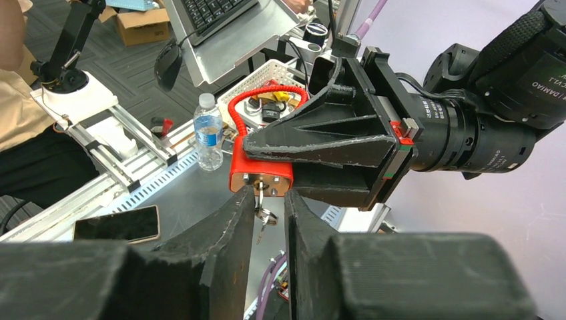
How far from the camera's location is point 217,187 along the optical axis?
0.723m

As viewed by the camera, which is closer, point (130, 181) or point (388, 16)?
point (388, 16)

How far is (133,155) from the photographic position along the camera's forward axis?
0.739 metres

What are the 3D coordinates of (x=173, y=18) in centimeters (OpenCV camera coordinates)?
(-22.0, -29.1, 59.0)

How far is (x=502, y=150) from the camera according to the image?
0.199 m

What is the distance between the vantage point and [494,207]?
579 millimetres

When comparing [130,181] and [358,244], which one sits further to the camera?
[130,181]

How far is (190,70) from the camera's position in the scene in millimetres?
480

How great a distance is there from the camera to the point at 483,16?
0.418m

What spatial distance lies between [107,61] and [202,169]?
1.955 metres

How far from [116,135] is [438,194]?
2.683ft

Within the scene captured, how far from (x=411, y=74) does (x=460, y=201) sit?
0.306 m

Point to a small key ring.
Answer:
[266,216]

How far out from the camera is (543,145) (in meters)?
0.467

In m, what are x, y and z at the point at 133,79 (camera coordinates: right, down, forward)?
(-1.070, -0.581, 2.082)

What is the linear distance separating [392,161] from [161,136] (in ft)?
2.359

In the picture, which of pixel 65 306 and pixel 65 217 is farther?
pixel 65 217

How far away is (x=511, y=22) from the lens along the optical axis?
405mm
